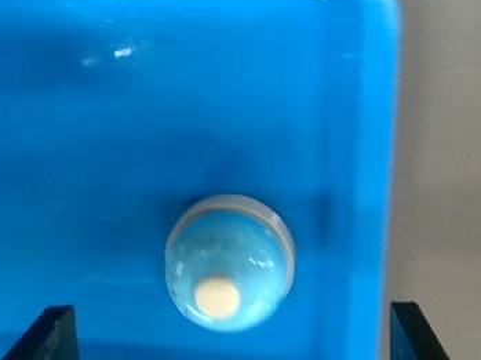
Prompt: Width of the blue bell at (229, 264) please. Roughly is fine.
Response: 6 cm

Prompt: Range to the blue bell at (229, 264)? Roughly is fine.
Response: 24 cm

